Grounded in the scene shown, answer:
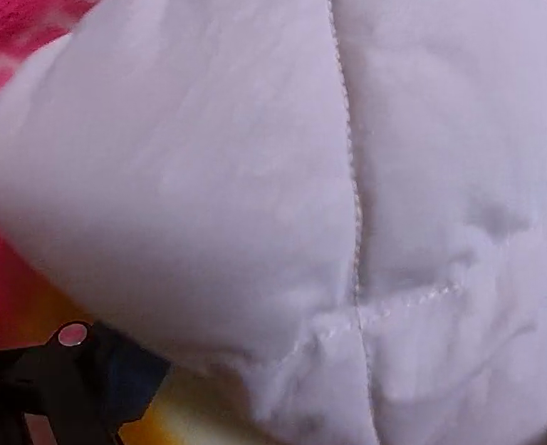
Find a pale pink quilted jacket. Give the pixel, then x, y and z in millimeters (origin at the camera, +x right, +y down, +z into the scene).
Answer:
(392,96), at (20, -22, 72)

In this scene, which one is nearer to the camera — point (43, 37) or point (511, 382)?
point (511, 382)

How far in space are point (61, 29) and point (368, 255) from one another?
0.127m

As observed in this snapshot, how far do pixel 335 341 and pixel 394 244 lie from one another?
0.068ft

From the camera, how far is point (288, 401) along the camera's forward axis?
81 mm

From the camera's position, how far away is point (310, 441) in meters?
0.084

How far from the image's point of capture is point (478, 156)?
0.074 meters

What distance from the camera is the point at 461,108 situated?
73 millimetres

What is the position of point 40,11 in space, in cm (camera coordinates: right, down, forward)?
(-8.4, -6.3, 12.2)

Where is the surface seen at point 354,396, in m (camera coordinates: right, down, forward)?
(0.013, 0.033, 0.078)

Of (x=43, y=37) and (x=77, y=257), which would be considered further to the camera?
(x=43, y=37)

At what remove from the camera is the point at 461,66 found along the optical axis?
73 millimetres

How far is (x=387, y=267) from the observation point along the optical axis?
75 millimetres

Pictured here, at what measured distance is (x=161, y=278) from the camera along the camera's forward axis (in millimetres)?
71

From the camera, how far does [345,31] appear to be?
0.240 feet

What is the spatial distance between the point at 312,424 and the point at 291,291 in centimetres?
3.0
